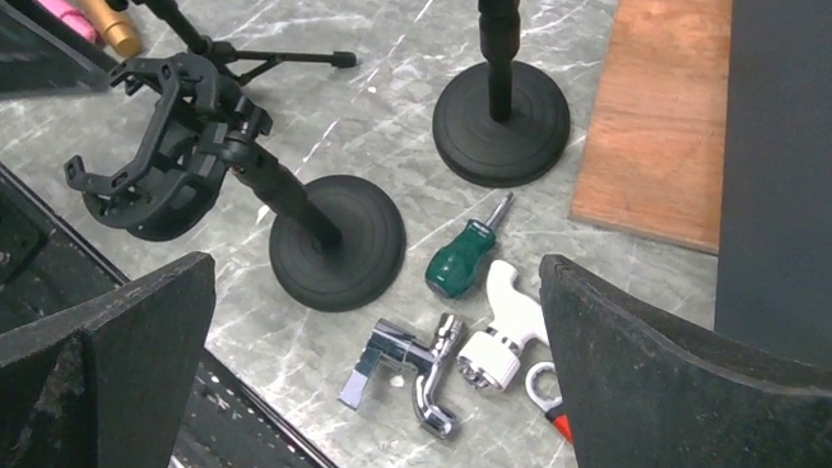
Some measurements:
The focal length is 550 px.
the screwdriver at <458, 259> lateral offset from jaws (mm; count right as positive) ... 50
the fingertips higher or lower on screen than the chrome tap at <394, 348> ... higher
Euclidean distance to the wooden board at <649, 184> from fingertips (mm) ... 321
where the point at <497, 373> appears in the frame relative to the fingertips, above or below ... below
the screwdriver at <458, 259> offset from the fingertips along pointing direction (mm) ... 137
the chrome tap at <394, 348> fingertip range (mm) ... 255
